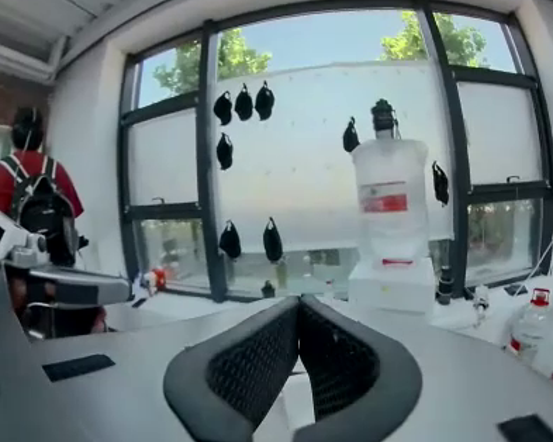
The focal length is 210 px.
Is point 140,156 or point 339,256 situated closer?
point 339,256

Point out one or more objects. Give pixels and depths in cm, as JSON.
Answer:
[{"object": "bottle", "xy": [389, 196], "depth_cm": 63.6}]

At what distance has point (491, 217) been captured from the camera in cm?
104.1

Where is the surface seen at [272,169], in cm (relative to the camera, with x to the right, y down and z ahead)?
(-3.1, -34.2, 139.3)

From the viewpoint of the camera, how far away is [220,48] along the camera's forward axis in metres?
1.372

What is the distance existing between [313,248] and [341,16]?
5.656ft

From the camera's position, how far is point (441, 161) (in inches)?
43.08

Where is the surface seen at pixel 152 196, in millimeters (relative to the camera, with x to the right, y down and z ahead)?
(-1023, -183, 1639)

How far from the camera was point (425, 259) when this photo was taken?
690mm

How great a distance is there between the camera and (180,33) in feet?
4.560

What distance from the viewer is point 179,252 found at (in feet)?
5.575

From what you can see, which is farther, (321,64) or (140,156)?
(140,156)

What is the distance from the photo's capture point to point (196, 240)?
1.619m

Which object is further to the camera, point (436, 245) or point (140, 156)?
point (140, 156)

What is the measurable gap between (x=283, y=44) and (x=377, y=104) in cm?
108.6

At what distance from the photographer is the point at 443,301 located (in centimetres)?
108.7

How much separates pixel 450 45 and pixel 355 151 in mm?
1386

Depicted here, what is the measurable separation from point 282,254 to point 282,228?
0.176m
